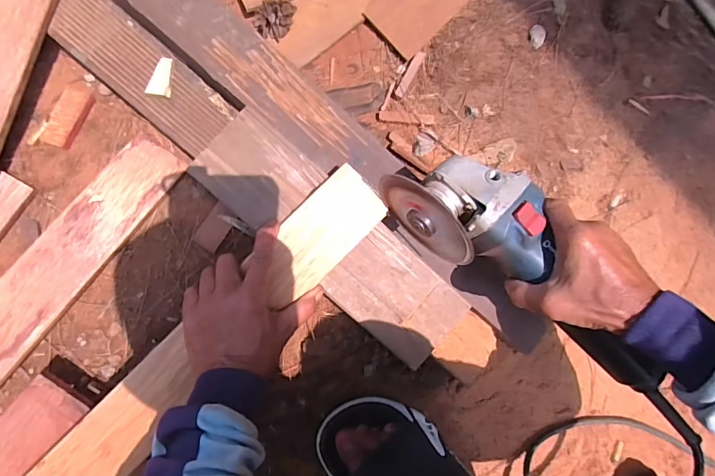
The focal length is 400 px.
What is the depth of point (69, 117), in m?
0.419
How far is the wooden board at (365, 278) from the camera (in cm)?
40.4
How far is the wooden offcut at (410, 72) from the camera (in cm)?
48.5
